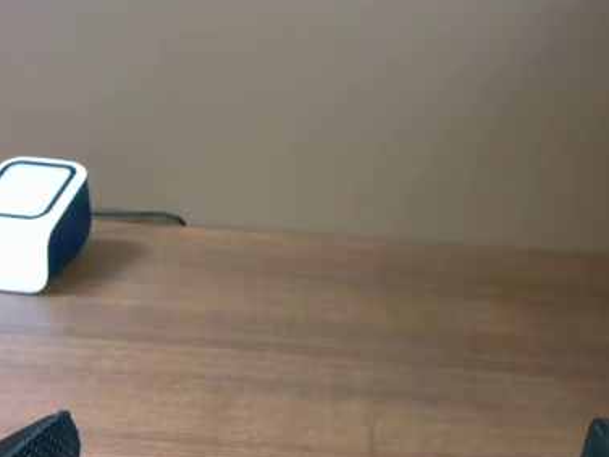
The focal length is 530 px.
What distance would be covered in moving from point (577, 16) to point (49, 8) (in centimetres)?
54.2

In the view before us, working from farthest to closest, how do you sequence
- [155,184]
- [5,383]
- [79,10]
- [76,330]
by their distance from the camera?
[155,184], [79,10], [76,330], [5,383]

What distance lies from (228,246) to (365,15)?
0.939 ft

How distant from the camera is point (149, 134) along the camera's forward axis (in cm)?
59.6

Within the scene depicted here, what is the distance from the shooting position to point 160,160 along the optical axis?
0.608 meters

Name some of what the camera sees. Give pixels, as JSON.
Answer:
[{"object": "dark cable", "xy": [146, 215]}]

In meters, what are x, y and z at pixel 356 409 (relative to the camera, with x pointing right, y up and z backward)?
(0.037, -0.129, -0.367)

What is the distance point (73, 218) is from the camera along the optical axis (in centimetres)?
50.7

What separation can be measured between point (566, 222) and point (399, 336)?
0.319 m

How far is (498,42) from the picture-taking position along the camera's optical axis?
21.83 inches

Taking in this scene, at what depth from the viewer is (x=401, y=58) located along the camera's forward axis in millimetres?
561

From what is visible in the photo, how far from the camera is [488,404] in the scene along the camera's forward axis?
38.2 centimetres

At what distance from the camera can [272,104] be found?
0.582 m

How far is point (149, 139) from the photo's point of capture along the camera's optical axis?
598 millimetres

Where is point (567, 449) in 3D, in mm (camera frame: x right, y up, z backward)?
(181, -152, -343)

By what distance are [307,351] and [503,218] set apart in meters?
0.338

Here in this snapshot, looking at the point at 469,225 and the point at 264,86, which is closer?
the point at 264,86

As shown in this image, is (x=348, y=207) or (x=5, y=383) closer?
(x=5, y=383)
